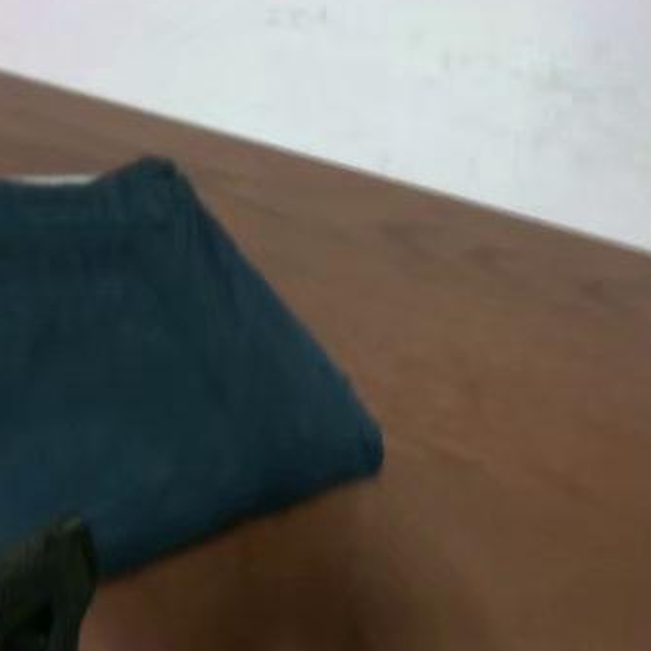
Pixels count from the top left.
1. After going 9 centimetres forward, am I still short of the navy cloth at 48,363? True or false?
true
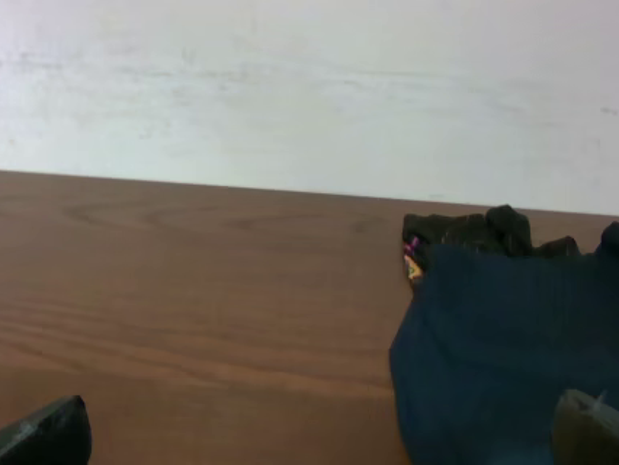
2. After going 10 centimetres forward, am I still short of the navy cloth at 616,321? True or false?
true
